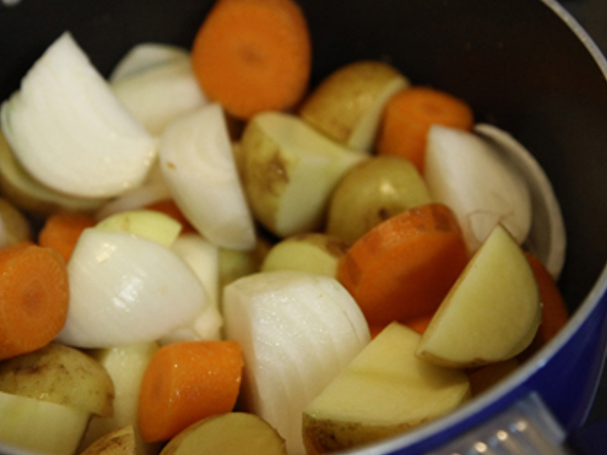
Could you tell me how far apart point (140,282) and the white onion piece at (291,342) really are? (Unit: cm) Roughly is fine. About 5 centimeters
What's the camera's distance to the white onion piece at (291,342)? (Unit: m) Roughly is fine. About 0.43 meters
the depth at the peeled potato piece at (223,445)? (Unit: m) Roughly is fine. About 0.40 meters
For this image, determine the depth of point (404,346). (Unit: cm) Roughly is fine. About 42 centimeters
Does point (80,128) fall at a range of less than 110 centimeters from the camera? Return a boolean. True
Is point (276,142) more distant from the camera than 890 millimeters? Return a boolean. False
